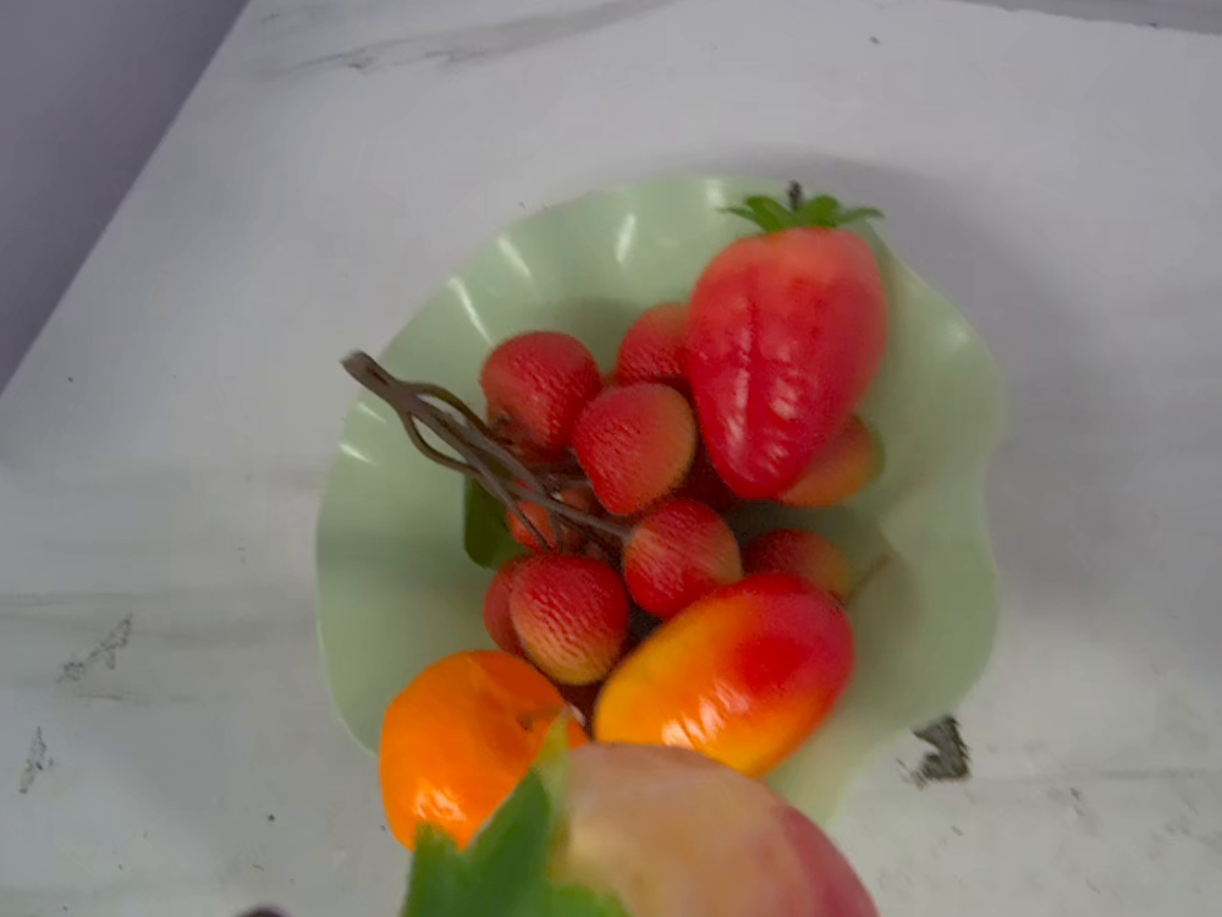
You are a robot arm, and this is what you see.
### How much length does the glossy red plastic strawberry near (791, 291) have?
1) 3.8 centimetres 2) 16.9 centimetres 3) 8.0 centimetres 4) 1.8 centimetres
3

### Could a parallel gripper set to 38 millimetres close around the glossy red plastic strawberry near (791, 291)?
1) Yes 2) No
2

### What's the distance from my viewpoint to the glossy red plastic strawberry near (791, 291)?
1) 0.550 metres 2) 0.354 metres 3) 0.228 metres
3

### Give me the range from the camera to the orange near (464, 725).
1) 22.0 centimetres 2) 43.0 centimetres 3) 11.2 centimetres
1

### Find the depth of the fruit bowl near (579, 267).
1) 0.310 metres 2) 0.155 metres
1

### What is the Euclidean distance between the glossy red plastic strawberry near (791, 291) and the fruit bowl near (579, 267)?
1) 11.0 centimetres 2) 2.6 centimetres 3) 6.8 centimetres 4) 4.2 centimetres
1

